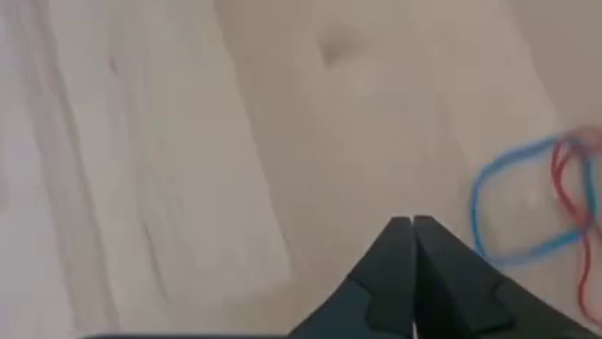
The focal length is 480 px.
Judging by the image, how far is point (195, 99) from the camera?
0.845 ft

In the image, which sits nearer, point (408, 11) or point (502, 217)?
point (502, 217)

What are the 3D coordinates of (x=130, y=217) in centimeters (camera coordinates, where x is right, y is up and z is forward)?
(-8.6, -2.4, 25.7)

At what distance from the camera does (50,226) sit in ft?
0.880

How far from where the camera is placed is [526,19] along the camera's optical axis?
0.219m

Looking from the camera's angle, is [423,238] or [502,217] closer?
[423,238]

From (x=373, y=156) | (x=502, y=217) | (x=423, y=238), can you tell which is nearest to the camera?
(x=423, y=238)

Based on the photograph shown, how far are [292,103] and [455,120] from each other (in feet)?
0.266

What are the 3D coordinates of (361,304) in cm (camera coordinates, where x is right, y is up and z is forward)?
(0.8, -1.9, 6.5)

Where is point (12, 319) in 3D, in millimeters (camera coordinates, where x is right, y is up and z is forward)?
(-147, -77, 265)

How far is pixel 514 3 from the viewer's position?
0.221 metres

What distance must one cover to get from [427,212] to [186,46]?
154 millimetres

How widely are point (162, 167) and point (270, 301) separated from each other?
0.290ft

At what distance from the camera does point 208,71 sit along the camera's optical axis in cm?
25.8

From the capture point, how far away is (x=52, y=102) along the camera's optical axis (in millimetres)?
280

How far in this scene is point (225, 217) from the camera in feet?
0.797

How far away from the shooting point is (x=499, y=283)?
6.9 centimetres

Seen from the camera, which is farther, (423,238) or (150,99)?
(150,99)

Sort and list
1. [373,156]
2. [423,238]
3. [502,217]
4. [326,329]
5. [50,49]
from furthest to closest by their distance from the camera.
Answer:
[50,49] → [373,156] → [502,217] → [423,238] → [326,329]

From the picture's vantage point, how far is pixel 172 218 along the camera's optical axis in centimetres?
25.0

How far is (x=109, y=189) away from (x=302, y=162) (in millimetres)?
104

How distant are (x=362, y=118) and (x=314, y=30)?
0.054 metres

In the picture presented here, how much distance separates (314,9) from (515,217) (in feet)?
0.472
